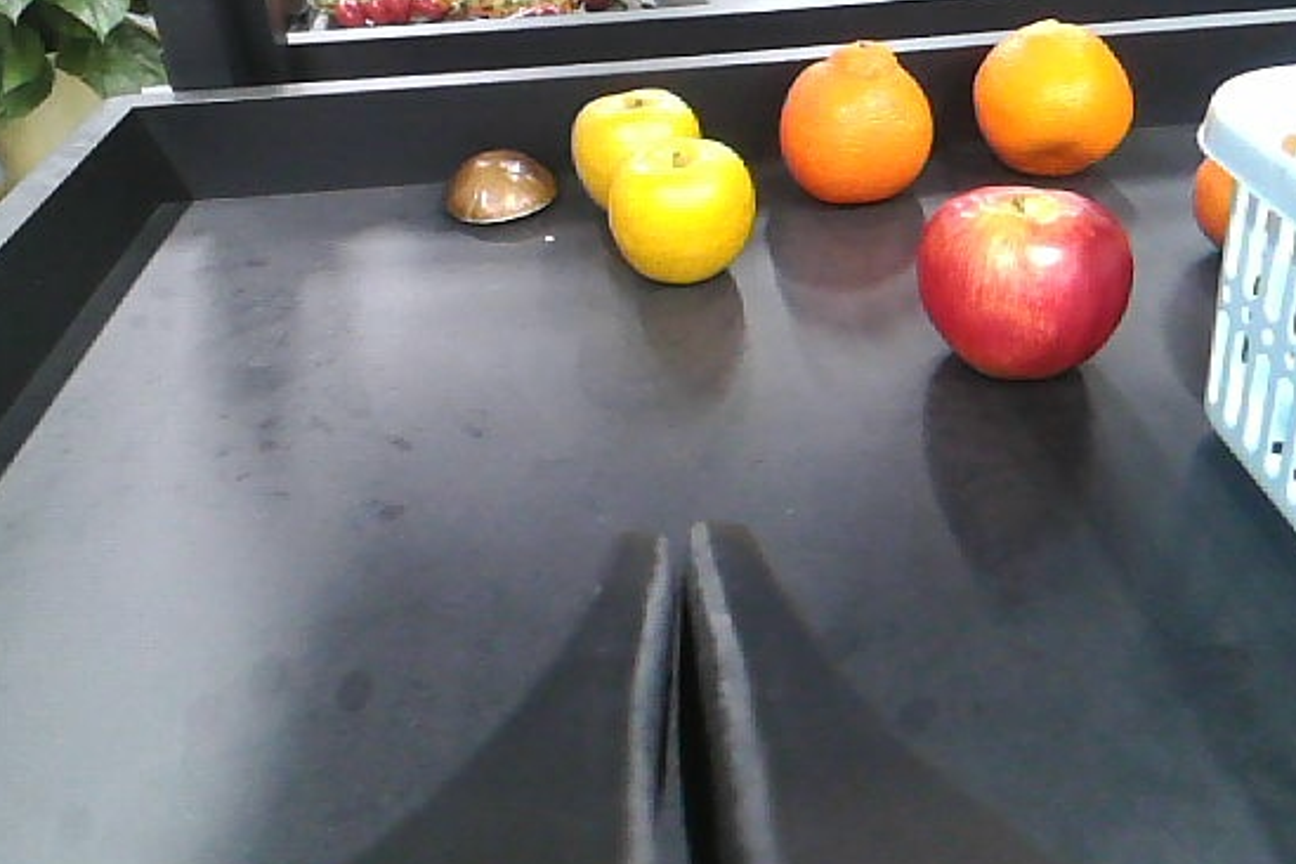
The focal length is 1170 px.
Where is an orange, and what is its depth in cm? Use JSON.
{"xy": [1054, 102], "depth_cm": 70.1}
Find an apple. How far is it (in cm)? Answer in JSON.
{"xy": [1023, 267], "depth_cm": 52.0}
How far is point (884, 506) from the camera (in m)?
0.488
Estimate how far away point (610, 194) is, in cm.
66.0
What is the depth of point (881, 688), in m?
0.408
